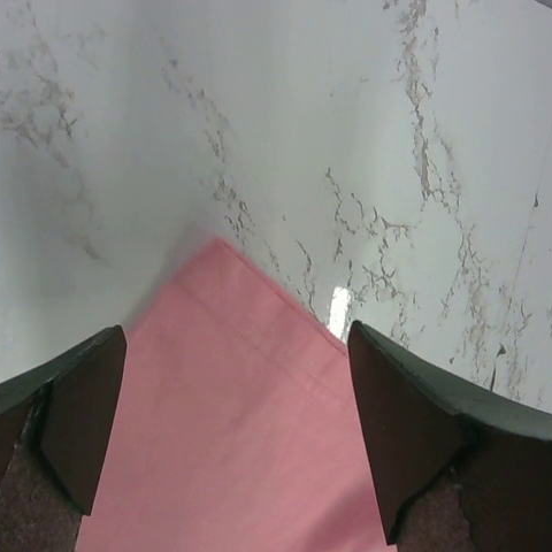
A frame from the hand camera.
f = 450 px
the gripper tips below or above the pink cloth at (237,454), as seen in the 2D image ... above
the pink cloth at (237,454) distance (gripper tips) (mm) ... 82
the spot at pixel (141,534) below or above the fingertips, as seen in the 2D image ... below
